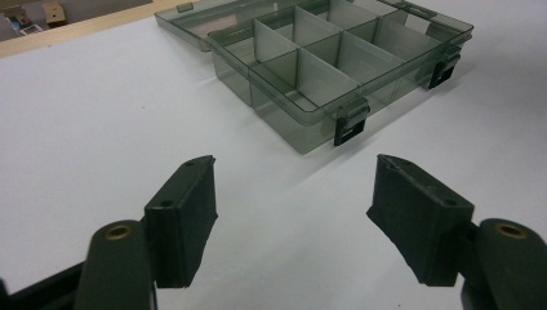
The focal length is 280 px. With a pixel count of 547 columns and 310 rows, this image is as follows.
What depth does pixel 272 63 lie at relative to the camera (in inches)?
8.39

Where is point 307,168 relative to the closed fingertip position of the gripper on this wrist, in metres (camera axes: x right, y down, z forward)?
(0.014, 0.002, 0.083)

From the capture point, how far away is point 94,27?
0.38m

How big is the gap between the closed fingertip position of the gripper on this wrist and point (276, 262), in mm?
65

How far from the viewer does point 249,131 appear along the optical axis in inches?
8.65

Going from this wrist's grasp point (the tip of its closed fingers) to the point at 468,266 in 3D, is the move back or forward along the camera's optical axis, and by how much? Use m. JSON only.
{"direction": "back", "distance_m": 0.051}

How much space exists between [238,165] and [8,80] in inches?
9.54

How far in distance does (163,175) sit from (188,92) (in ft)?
0.30

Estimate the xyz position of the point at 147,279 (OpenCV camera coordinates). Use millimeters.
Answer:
(-23, 23, 52)

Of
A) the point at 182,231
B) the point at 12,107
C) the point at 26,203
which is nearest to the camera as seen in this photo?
the point at 182,231

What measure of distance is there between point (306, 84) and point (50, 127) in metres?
0.21

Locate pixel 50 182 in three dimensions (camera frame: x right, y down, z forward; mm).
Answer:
(-148, 18, 185)

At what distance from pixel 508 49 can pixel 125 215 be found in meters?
0.41

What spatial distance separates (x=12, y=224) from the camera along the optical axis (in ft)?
0.54

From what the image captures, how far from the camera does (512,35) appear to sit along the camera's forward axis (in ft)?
1.09

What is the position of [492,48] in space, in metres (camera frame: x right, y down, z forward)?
(0.245, -0.120, 0.312)

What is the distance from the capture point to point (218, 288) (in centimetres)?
14.4

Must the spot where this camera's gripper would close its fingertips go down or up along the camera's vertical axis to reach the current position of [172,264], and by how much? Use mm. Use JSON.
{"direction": "down", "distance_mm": 20}

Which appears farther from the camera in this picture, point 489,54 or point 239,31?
point 489,54

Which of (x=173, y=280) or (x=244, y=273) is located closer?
(x=173, y=280)

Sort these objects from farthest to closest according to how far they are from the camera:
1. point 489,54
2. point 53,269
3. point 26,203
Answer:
point 489,54, point 26,203, point 53,269

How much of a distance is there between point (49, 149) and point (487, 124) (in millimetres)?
343

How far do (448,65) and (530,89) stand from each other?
10.2 centimetres

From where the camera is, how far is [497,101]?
25.0cm

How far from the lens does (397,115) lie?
0.23m

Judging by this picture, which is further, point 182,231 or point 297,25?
point 297,25

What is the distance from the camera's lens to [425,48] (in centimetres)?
23.5
